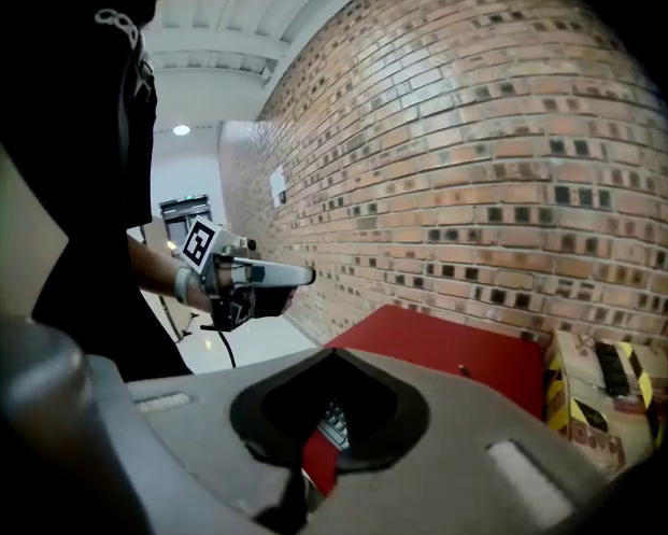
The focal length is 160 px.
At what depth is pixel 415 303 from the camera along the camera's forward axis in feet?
2.038

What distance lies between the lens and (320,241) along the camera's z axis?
1.035m

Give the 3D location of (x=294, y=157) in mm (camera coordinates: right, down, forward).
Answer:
(-283, -775, 1001)

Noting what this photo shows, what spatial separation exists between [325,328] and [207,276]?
1262mm

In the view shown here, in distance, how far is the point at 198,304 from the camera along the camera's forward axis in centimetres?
20.7

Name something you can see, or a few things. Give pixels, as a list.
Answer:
- keyboard [331,425]

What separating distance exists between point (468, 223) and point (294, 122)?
1221 mm

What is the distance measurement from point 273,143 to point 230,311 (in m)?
1.553

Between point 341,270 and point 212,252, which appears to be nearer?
point 212,252

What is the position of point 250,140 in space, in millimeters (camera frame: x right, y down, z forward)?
(-1068, -1607, 1610)

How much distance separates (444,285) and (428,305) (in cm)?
11.0

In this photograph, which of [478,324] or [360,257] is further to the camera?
[360,257]

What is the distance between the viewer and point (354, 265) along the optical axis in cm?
84.9

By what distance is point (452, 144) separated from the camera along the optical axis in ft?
1.169

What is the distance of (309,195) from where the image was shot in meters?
0.984

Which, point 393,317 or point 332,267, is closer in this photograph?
point 393,317

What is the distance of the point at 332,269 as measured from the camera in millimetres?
1009

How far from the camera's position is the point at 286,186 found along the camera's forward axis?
1.186 meters
